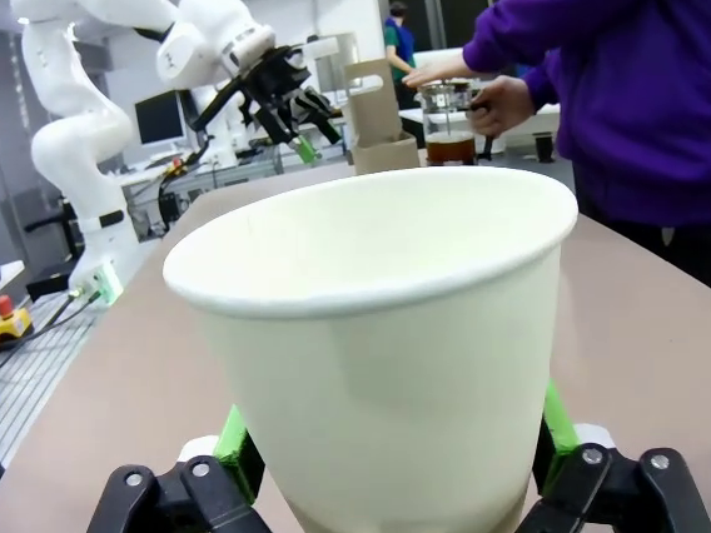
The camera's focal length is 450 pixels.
lens-to-drink @ (448, 149) distance - 73.2 centimeters.
the drink @ (448, 149) ↔ the spot at (26, 529) distance - 74.2 centimeters.
the spot at (656, 164) distance to camera - 41.5 centimeters.
the spot at (707, 148) distance from viewpoint - 36.8 centimeters.
the spot at (528, 506) ↔ the spot at (159, 350) distance - 33.4 centimeters.
